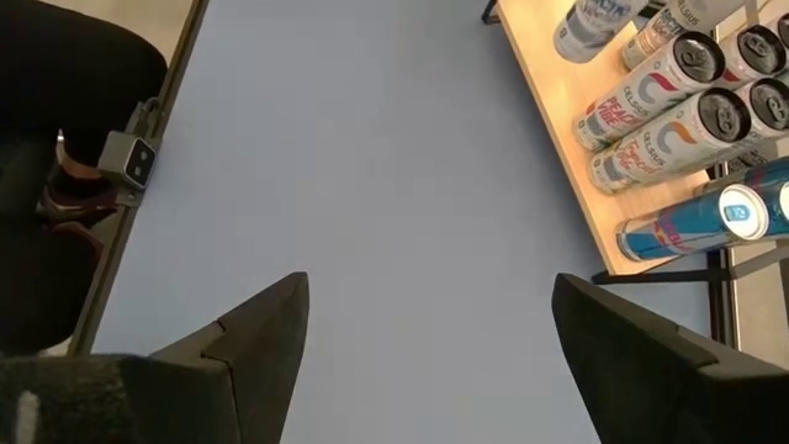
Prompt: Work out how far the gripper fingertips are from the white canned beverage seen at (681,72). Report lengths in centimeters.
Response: Around 37.9 cm

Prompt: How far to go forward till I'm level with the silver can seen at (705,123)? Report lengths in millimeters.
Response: Around 261 mm

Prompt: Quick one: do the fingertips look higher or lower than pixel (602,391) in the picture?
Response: Higher

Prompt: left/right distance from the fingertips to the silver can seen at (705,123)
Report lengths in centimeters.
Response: Right by 25.6 cm

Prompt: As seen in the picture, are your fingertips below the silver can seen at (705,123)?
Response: Yes

